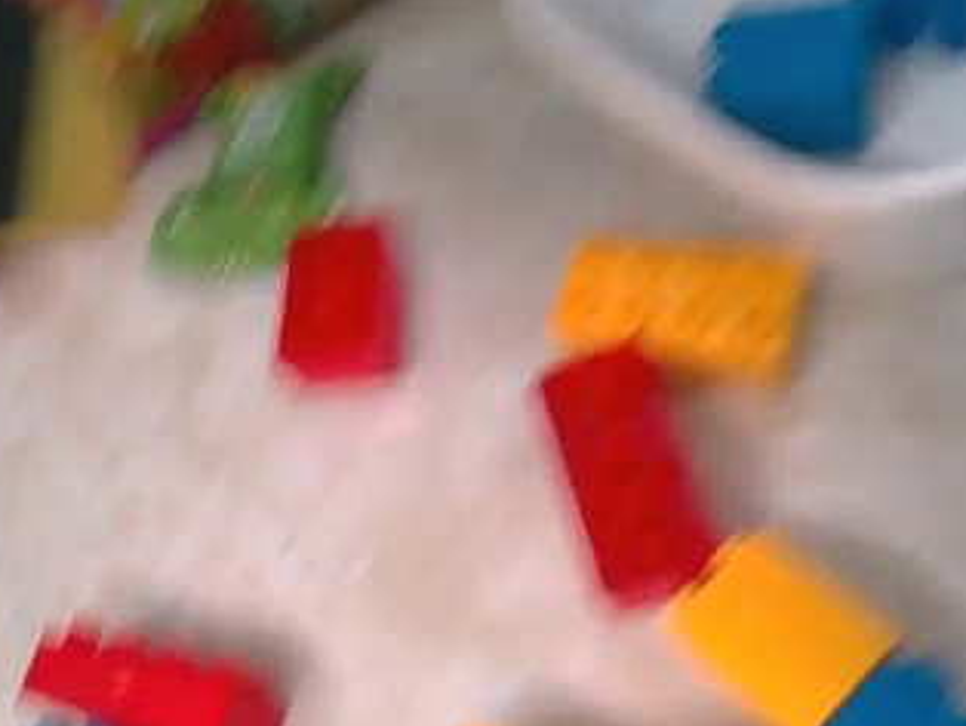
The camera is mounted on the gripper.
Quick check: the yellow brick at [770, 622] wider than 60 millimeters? nope
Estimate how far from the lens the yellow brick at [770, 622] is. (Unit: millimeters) roughly 263 millimeters
